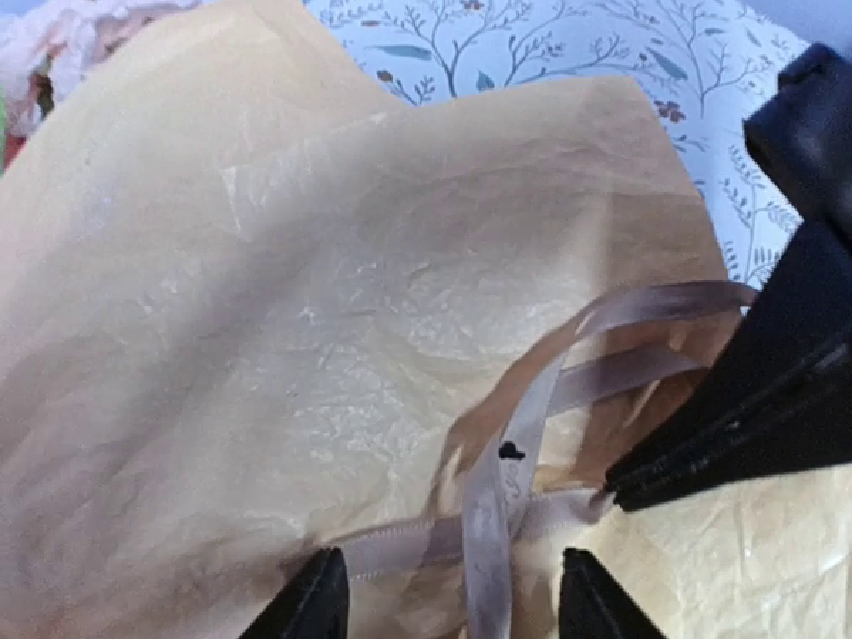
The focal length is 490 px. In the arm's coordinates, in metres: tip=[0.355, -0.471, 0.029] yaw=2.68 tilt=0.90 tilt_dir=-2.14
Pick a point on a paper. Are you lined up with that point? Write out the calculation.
Paper: at (276, 283)
Going straight down, the gripper lands at: (446, 570)
Gap right in the picture ≈ -0.048 m
Gap up in the picture ≈ 0.073 m
Picture right, in the arm's axes = (cos(yaw), sin(yaw)) = (cos(2.68), sin(2.68)) = (-0.895, 0.445)
Picture up, in the arm's axes = (-sin(yaw), cos(yaw)) = (-0.445, -0.895)
Move = gap right * picture right + gap up * picture up = -0.048 * (-0.895, 0.445) + 0.073 * (-0.445, -0.895) = (0.010, -0.087) m
Target = tip + move = (0.355, -0.471) + (0.010, -0.087) = (0.365, -0.558) m
Length of the move = sqrt(0.010^2 + (-0.087)^2) = 0.088 m
Lined up (within 0.02 m)? 0.088 >= 0.02, so no
